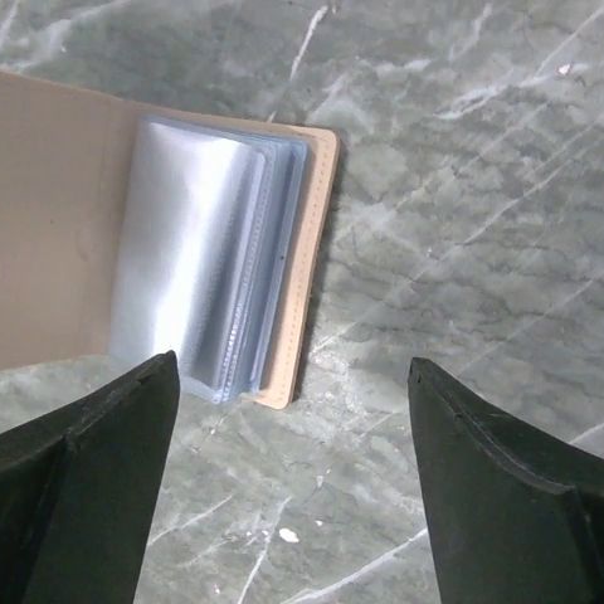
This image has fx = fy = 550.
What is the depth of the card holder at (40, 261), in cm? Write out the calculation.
Real span: about 9.7 cm
Edges: (27, 365), (78, 88)
Span in the image = sqrt((78 - 27)^2 + (365 - 88)^2) = 282 px
Depth = focal length * real span / span in the image = 550 * 9.7 / 282 = 18.9 cm
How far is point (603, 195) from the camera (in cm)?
16.7
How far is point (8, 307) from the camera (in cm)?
17.9
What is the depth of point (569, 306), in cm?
17.3
